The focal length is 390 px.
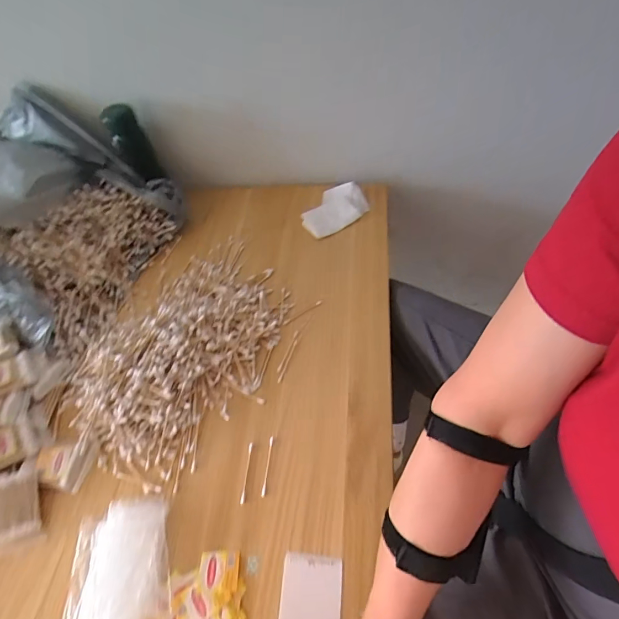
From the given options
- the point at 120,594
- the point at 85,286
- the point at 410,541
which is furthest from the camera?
the point at 85,286

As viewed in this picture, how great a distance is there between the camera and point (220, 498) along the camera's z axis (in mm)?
451

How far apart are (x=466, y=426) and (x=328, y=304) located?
1.033 ft

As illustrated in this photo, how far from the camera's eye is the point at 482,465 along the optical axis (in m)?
0.30

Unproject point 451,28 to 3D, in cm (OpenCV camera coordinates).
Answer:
(12.8, -25.2, 35.0)

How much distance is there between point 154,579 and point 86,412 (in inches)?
8.60

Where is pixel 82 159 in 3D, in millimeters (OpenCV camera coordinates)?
(-370, -245, 643)

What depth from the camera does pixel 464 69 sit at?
16.30 inches

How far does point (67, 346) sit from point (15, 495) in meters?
0.20

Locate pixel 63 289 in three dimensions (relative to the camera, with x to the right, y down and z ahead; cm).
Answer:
(-38.1, -3.1, 60.8)

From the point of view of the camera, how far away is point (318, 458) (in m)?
0.48

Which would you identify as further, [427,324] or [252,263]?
[252,263]

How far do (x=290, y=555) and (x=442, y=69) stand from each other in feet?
1.75

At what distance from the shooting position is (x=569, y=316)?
24.1 centimetres

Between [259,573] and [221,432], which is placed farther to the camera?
[221,432]

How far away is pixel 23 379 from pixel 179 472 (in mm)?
248

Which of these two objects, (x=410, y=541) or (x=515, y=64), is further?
(x=515, y=64)

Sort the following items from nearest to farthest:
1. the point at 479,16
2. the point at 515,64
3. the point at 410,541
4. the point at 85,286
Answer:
the point at 410,541 → the point at 479,16 → the point at 515,64 → the point at 85,286

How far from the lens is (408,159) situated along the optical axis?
561mm

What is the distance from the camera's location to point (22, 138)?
0.64 meters

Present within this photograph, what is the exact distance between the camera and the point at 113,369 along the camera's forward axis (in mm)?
521

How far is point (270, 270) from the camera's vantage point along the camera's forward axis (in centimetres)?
62.1

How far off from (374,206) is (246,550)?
1.715 feet
